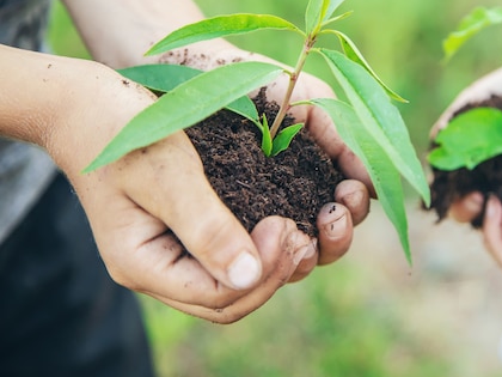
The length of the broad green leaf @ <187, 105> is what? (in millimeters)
95 mm
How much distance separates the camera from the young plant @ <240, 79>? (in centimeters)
52.1 cm
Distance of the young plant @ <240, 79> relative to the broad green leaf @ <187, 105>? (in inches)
1.3 in
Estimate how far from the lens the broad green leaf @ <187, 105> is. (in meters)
0.499 m
